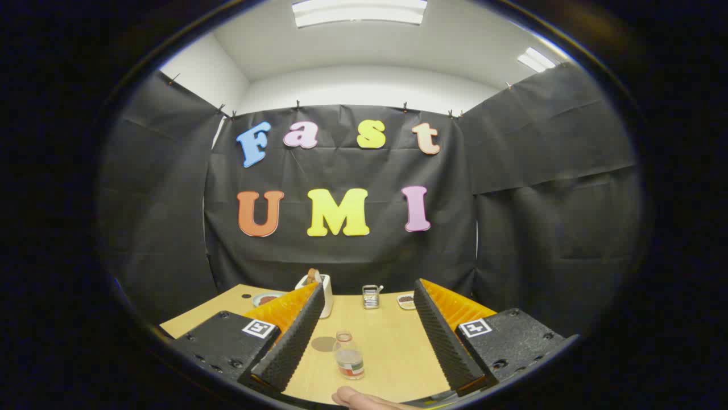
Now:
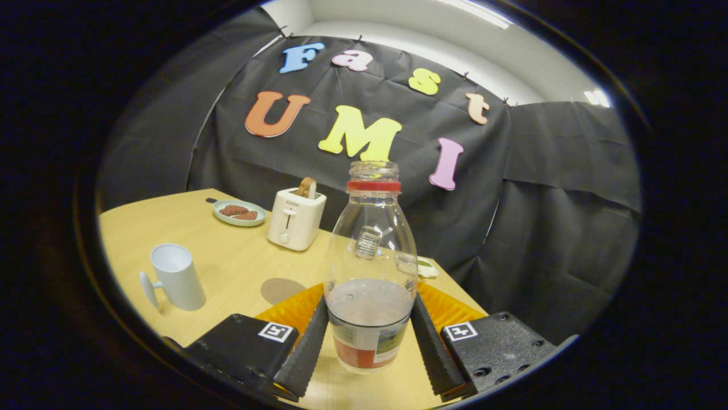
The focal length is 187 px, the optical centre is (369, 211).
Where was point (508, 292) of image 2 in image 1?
[513, 289]
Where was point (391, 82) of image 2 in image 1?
[342, 148]
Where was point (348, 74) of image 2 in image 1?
[304, 154]
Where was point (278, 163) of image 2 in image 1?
[282, 255]
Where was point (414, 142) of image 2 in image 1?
[382, 201]
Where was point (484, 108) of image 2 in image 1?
[433, 135]
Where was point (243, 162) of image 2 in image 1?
[255, 258]
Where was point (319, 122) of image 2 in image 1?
[299, 212]
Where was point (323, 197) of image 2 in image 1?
[327, 276]
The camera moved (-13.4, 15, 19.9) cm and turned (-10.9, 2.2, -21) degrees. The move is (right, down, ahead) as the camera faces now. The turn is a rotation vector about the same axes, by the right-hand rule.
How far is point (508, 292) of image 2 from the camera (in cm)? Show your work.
Match in image 1: (513, 289)
Lens distortion: too large to triangulate
Depth by eye: about 67.7 cm
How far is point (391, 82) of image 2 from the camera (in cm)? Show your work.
Match in image 1: (342, 148)
Lens distortion: too large to triangulate
Depth by eye: about 79.3 cm
